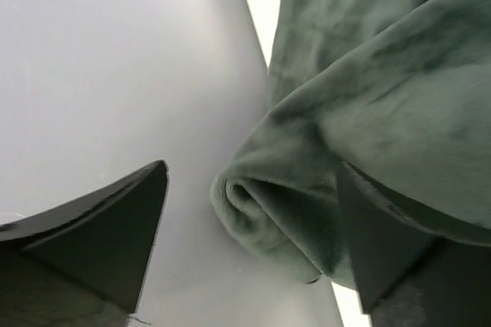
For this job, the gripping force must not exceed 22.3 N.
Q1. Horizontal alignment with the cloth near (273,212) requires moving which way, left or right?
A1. right

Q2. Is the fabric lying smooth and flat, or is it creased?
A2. The fabric is creased, with visible folds.

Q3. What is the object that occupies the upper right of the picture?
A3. A green cloth

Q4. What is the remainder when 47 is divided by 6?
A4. The remainder is 5.

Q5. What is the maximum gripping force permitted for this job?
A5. 22.3 N

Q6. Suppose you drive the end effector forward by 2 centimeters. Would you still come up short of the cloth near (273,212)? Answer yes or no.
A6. yes

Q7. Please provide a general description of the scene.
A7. A soft, dark green cloth lies in folds on the right, partly over a smooth, pale grey surface. Two dark gripper fingers reach in from the lower left and lower right. A bright white area shows at the top and the bottom beside the grey surface.

